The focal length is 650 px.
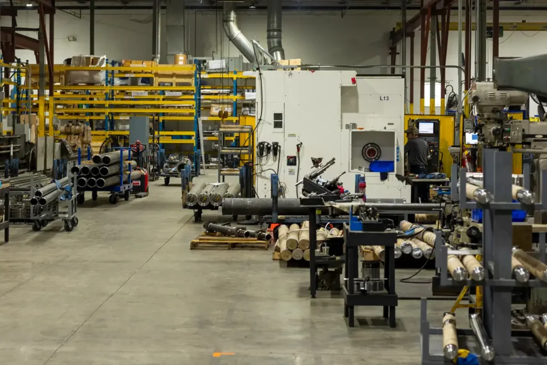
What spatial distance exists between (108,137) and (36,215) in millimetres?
9980

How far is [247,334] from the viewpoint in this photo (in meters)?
4.63

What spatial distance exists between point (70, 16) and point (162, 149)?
870cm

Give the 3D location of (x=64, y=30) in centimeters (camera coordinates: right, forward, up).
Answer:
(-771, 2388, 561)

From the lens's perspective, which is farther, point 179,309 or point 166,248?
point 166,248

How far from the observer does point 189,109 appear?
1905cm

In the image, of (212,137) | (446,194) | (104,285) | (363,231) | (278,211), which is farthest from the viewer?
(212,137)

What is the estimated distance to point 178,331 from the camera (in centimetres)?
470

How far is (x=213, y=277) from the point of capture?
6465 millimetres

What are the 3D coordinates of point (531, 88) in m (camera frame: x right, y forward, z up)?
(1.07, 2.69, 0.39)

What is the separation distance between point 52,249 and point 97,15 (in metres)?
18.0

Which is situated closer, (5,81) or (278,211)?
(278,211)

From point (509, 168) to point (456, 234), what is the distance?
2781mm

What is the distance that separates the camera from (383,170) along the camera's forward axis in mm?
9867

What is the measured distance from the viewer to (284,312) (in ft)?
17.0

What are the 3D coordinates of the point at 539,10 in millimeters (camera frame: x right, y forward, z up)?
(9344, 22703, 6048)

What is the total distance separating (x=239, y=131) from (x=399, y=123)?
8.59 feet

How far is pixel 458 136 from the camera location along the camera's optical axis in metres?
11.3

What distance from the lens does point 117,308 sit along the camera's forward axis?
5.31 metres

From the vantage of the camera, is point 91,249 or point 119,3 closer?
point 91,249

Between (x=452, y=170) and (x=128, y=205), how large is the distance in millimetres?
9450

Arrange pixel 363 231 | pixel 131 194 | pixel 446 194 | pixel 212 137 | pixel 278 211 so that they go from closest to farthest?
pixel 363 231
pixel 446 194
pixel 278 211
pixel 131 194
pixel 212 137

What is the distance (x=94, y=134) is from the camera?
19.5m
